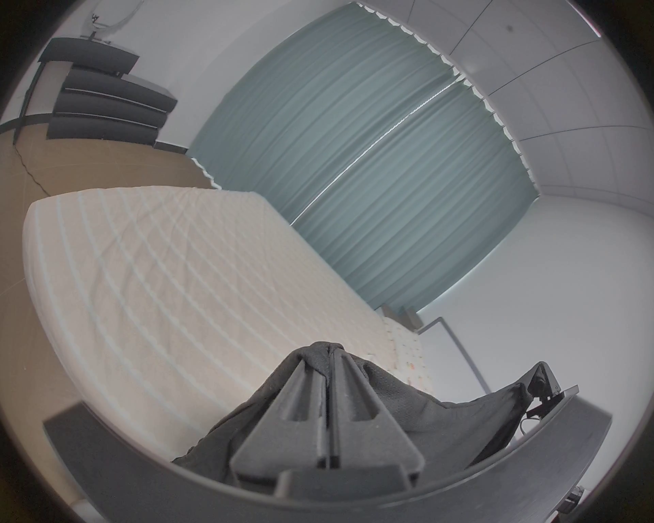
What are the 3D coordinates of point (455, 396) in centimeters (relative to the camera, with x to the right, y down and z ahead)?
(88.7, 93.4, 84.9)

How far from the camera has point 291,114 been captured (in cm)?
140.4

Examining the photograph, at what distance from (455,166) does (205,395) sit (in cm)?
224.9

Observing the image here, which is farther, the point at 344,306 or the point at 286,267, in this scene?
the point at 344,306

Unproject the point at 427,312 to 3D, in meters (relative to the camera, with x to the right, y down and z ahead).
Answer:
(1.131, 0.577, 1.762)

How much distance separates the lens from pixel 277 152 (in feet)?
5.057

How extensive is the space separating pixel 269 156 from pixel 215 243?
1.366m

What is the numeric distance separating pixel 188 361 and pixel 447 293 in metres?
2.206

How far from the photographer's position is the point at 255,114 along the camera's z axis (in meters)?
1.419

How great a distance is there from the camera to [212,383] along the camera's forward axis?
30.0 centimetres

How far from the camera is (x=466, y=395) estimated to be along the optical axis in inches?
31.20

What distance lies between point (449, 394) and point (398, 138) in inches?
84.68

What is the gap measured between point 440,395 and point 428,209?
1.605 metres

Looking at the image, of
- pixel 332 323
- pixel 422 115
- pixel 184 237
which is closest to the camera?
pixel 184 237

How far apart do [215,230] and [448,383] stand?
68.27 inches

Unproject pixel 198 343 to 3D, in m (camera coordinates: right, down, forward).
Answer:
(-0.306, 0.197, 0.343)

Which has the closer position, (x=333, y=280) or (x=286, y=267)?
(x=286, y=267)

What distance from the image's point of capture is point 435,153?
4.488 ft

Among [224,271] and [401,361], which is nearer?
[224,271]

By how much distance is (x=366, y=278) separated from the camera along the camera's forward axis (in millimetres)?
1840

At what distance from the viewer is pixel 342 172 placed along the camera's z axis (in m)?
1.543

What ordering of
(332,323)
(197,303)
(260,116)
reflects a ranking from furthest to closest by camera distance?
(260,116)
(332,323)
(197,303)

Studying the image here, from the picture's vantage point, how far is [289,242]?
1.198m
